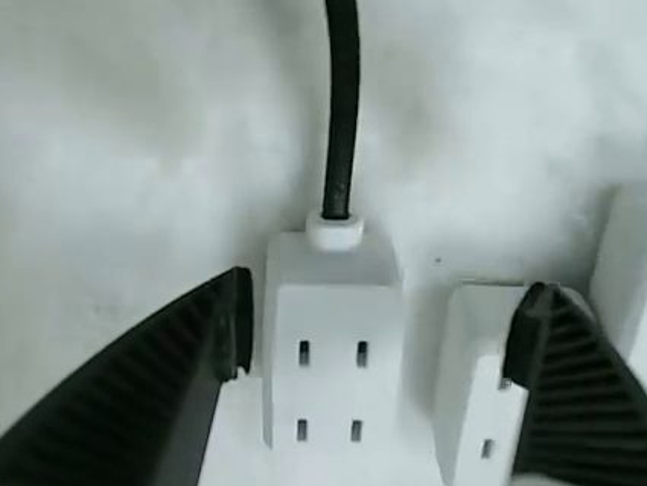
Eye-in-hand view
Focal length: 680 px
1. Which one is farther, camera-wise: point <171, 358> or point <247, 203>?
point <247, 203>
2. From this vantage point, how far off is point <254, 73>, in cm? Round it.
approximately 13 cm
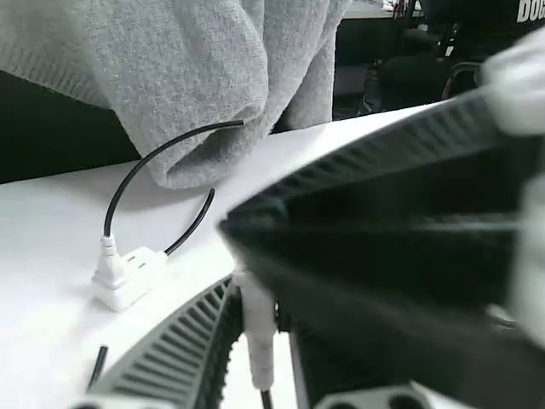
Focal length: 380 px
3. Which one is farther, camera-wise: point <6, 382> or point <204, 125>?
point <204, 125>
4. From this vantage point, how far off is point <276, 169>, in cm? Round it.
approximately 47 cm
